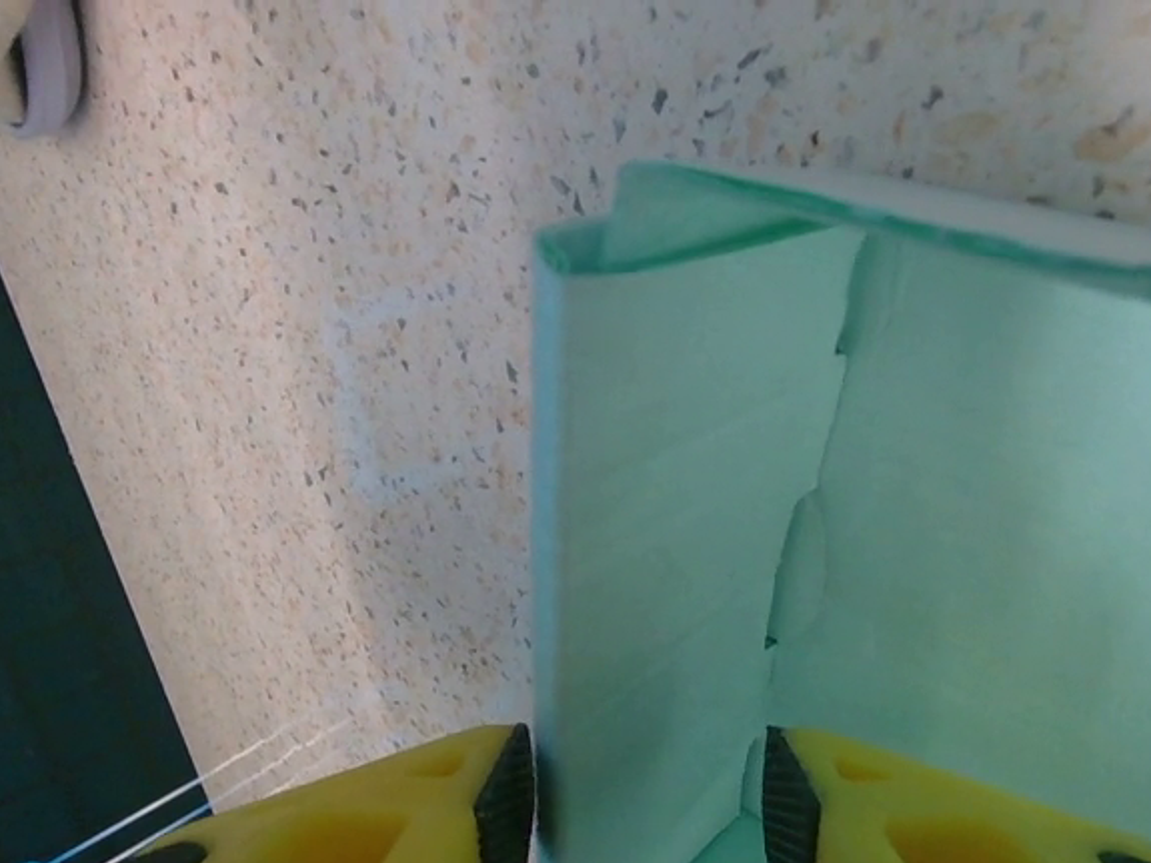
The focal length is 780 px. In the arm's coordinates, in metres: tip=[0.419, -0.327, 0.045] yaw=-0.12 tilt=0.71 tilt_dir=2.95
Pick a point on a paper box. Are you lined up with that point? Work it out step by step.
Paper box: pixel (997, 521)
Where the gripper would land if lowered straight down: (675, 741)
Offset right in the image: about 0.026 m
Offset up in the image: about 0.029 m
Image right, in the arm's axes = (cos(yaw), sin(yaw)) = (cos(-0.12), sin(-0.12)) = (0.993, -0.120)
Image up, in the arm's axes = (-sin(yaw), cos(yaw)) = (0.120, 0.993)
Move = offset right * image right + offset up * image up = 0.026 * (0.993, -0.120) + 0.029 * (0.120, 0.993) = (0.029, 0.026) m
New position = tip + move = (0.419, -0.327) + (0.029, 0.026) = (0.448, -0.301) m
Distance to move = sqrt(0.029^2 + 0.026^2) = 0.039 m
Lined up (within 0.02 m)? 0.039 >= 0.02, so no
